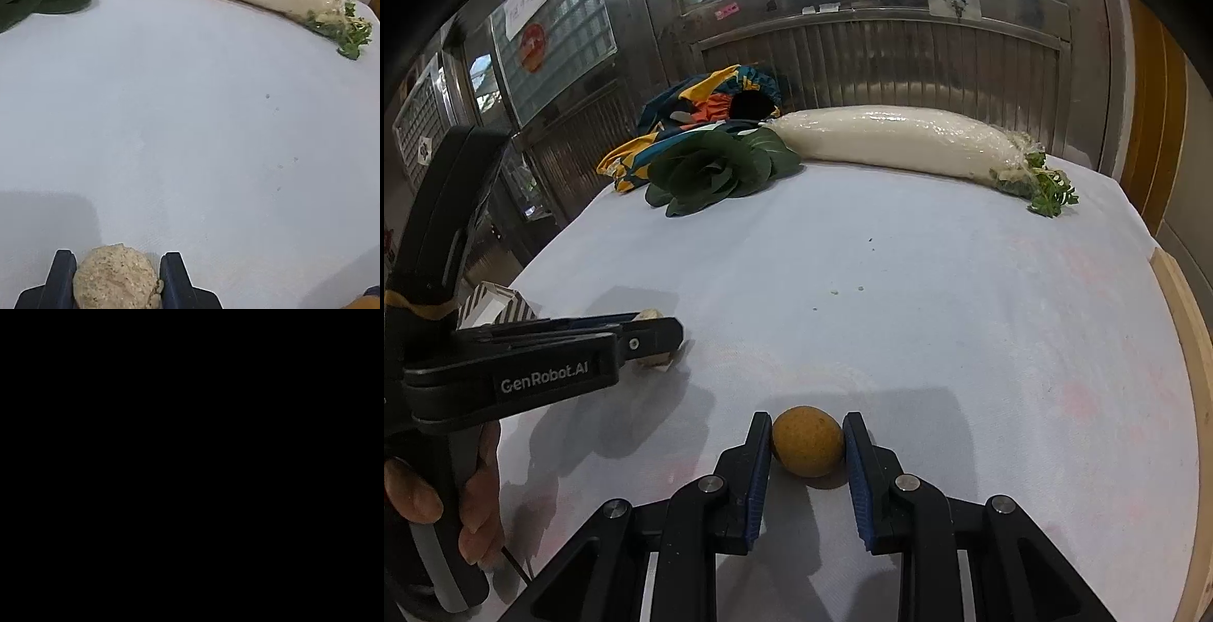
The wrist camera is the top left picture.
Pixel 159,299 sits 10.6 cm from the camera.
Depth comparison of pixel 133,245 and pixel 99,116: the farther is pixel 99,116.
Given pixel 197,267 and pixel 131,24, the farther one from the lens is pixel 131,24.
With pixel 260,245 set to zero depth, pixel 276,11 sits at 17.1 cm.
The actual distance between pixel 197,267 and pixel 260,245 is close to 3.5 cm.
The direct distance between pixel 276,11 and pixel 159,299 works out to 31.3 cm.
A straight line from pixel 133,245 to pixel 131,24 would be 16.0 cm long.
